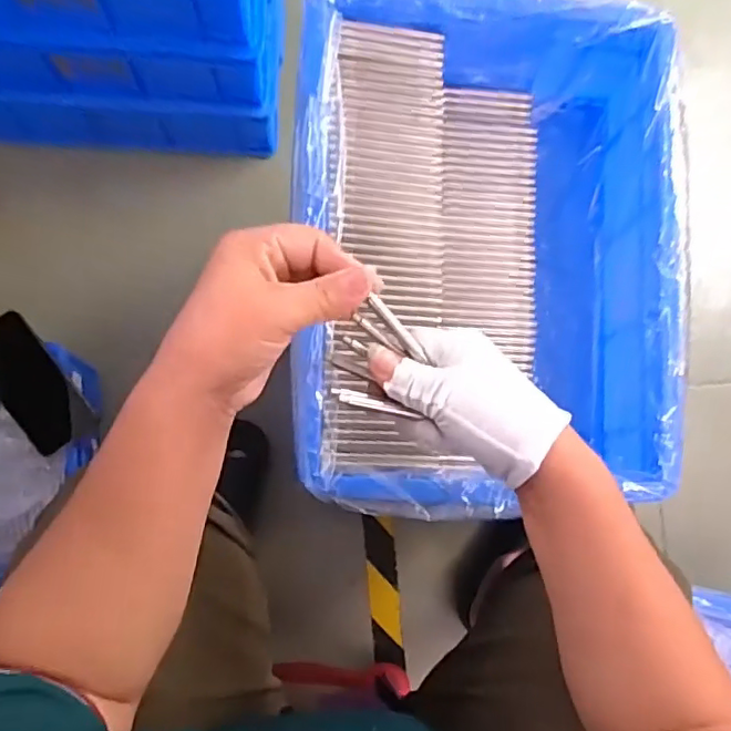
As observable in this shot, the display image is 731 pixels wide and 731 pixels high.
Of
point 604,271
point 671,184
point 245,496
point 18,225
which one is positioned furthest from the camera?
point 18,225

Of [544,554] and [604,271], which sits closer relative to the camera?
[544,554]

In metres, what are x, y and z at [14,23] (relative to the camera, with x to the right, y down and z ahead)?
(-0.362, -0.344, 0.748)

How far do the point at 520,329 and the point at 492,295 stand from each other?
4.2 centimetres

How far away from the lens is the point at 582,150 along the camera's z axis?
0.65 meters

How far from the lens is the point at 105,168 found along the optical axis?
90.7 centimetres

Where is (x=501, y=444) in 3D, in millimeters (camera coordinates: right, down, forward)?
(74, 45, 332)

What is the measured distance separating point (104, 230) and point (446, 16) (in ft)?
1.83

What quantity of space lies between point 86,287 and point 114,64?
280 mm

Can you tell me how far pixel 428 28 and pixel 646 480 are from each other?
0.41m

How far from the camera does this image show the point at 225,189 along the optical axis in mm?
940

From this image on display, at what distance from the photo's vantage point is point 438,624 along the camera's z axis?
0.85 meters

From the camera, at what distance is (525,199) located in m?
0.60

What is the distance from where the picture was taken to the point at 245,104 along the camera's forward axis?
844 millimetres

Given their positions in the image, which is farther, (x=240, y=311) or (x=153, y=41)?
(x=153, y=41)

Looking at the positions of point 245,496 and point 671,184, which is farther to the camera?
point 245,496

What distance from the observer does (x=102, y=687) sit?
330 mm

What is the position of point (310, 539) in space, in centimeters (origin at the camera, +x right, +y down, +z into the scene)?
(-7.4, 24.7, 84.1)

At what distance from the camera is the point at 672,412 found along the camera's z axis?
48.4 cm

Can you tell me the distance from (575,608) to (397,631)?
1.728 feet

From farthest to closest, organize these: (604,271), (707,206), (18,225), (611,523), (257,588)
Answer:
(707,206) → (18,225) → (604,271) → (257,588) → (611,523)

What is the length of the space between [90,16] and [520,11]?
44.1 centimetres

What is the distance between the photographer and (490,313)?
0.59m
